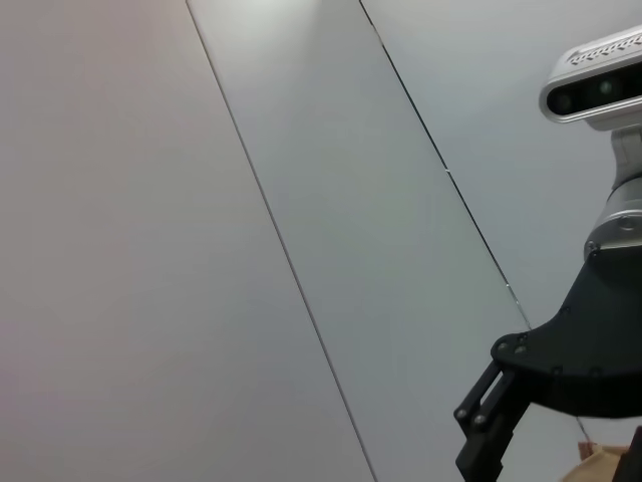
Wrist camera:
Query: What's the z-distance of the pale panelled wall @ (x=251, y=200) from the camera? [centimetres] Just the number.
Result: 63
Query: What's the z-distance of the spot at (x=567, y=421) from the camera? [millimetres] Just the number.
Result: 789
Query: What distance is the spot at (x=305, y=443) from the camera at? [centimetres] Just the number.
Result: 52
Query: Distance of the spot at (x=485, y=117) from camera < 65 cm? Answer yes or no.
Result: No.
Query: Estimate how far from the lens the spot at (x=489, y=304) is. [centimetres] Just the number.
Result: 81
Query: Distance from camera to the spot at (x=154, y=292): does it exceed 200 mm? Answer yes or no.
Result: Yes.
